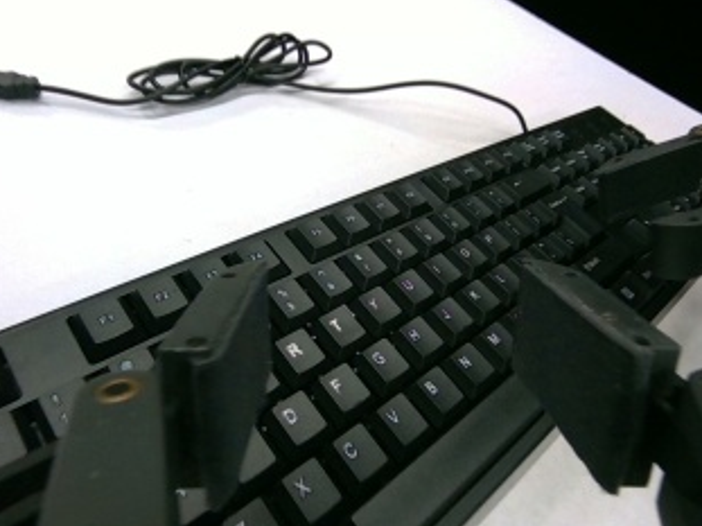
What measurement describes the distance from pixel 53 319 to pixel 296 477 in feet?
0.30

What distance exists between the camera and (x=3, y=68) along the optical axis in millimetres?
262

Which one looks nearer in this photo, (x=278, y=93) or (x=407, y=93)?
(x=278, y=93)

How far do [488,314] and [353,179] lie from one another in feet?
0.37

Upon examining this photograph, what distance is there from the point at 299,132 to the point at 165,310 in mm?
159

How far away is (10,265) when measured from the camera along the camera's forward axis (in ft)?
0.61

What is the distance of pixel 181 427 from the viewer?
0.07m

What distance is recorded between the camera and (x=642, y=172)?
0.643 ft

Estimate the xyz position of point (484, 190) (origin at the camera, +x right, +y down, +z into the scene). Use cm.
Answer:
(7.1, -3.8, 25.9)

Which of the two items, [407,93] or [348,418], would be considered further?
[407,93]

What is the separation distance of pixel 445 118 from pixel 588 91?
18.4 centimetres

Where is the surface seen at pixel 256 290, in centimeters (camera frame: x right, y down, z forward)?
(-1.8, 0.5, 9.2)

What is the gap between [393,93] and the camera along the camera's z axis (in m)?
0.35

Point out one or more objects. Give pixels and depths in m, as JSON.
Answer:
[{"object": "letter keys", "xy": [384, 357], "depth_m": 0.173}]

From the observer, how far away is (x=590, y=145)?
0.32 metres

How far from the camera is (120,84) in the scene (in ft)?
0.91

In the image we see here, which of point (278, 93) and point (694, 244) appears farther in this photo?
point (278, 93)

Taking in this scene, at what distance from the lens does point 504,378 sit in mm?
188
